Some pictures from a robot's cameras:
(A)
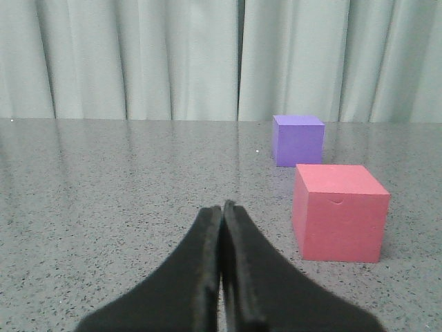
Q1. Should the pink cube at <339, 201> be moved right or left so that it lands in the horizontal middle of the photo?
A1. left

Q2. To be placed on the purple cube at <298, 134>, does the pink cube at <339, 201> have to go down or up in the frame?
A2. up

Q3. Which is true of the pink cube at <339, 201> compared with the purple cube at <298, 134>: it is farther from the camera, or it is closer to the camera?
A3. closer

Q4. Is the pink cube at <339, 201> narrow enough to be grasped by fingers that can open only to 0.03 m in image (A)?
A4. no

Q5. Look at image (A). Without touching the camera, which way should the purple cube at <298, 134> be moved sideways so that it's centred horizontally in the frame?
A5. left

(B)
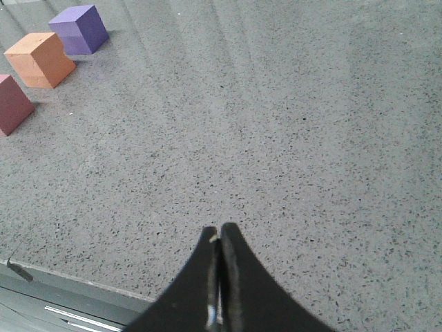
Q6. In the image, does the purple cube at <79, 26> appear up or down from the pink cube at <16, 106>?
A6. up

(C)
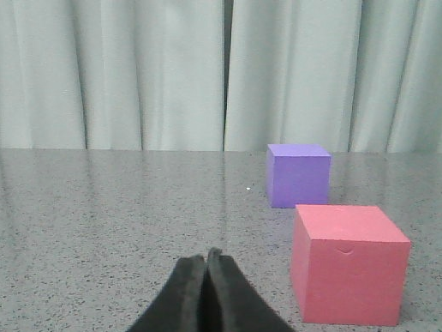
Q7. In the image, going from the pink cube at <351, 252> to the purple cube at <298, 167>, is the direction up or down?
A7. up

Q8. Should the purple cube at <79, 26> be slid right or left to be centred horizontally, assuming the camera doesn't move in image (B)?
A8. right

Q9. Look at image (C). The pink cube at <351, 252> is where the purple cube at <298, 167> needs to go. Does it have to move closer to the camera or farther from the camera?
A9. closer

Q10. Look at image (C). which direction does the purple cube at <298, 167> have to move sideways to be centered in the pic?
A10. left

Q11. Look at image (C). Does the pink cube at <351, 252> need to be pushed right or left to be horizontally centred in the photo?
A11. left

